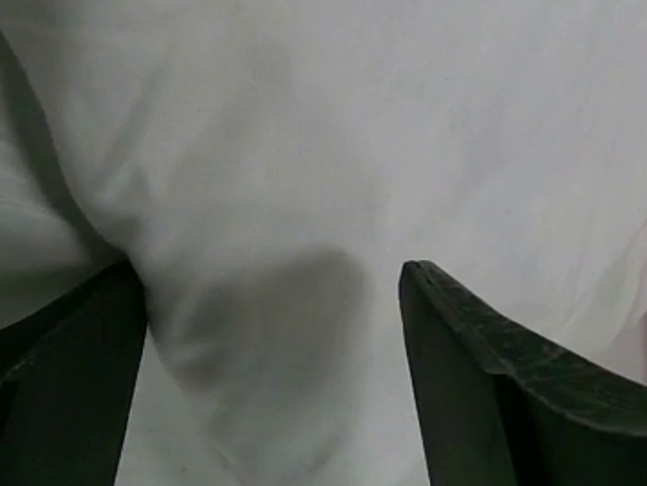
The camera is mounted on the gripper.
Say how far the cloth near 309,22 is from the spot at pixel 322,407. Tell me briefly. Close to 8.0 cm.
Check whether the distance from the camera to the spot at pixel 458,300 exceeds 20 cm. No.
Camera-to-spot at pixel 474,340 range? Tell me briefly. 9.8 cm, roughly.
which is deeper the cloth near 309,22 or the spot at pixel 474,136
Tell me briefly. The spot at pixel 474,136, I'd say.
